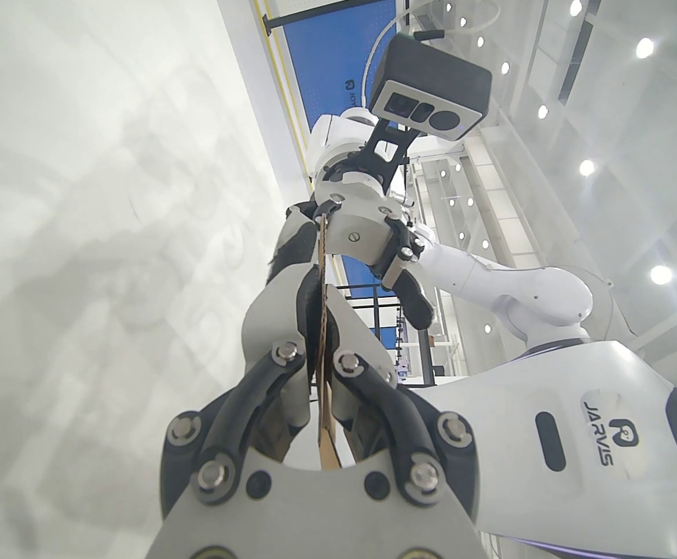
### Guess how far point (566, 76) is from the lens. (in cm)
382 centimeters

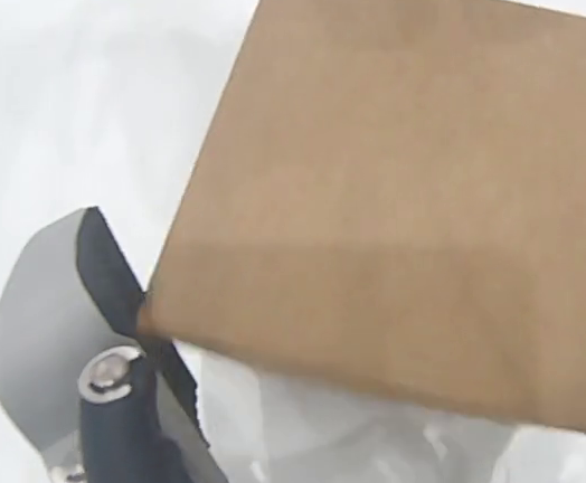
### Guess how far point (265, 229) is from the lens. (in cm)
9 centimeters

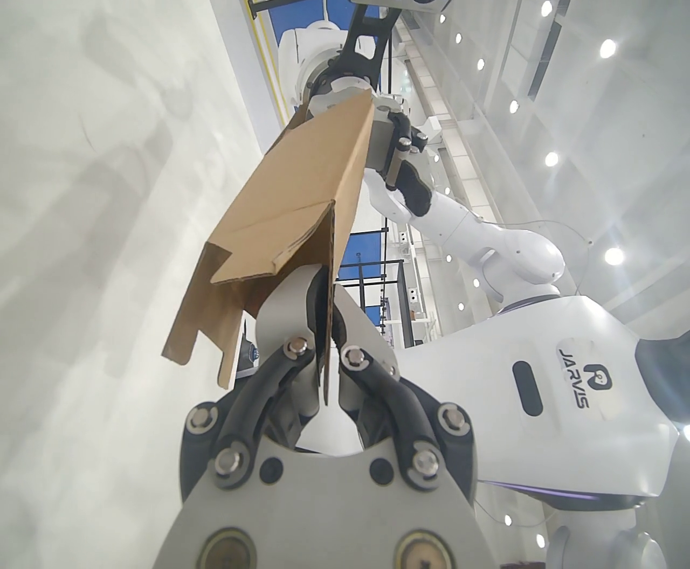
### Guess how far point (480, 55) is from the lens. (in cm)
445 centimeters

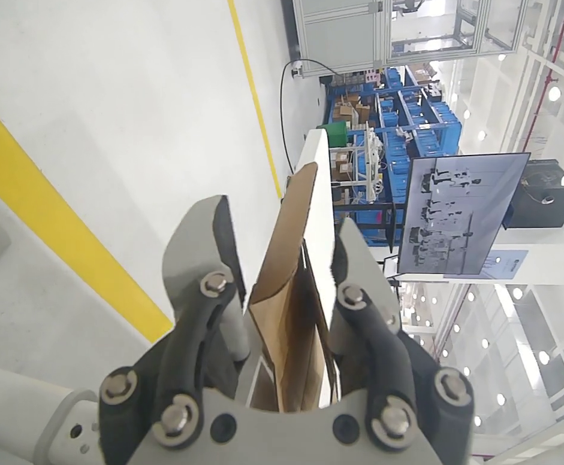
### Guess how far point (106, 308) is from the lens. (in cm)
76 centimeters

